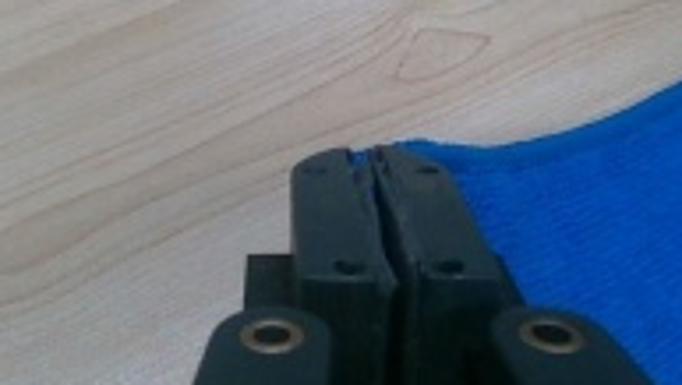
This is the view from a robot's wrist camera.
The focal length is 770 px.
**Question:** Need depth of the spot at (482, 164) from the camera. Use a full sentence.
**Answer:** The estimated depth of the spot at (482, 164) from the camera is 19.5 centimetres.

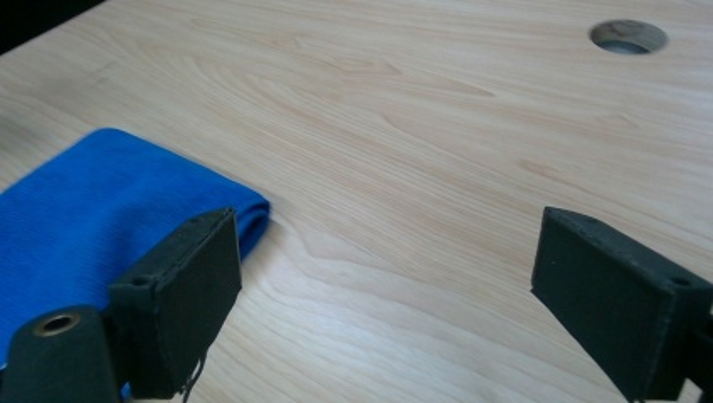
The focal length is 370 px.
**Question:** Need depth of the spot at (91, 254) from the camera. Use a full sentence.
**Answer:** The estimated depth of the spot at (91, 254) from the camera is 17.3 centimetres.

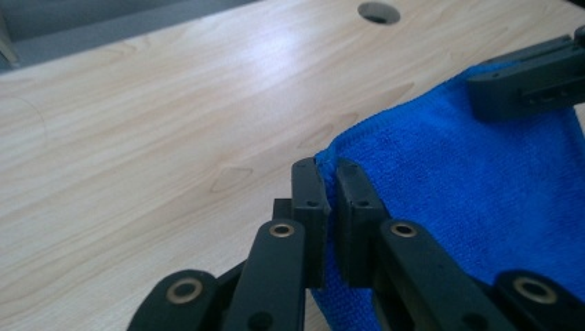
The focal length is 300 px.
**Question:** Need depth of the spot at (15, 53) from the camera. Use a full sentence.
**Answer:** The estimated depth of the spot at (15, 53) from the camera is 108.9 centimetres.

